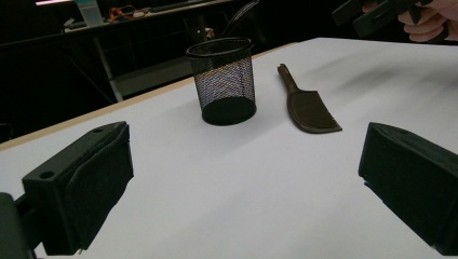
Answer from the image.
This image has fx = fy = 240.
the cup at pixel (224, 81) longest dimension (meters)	0.123
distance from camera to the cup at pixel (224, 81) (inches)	11.7
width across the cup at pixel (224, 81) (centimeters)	7.7
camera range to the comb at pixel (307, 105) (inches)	13.0
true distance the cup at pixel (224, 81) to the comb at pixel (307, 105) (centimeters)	12.4
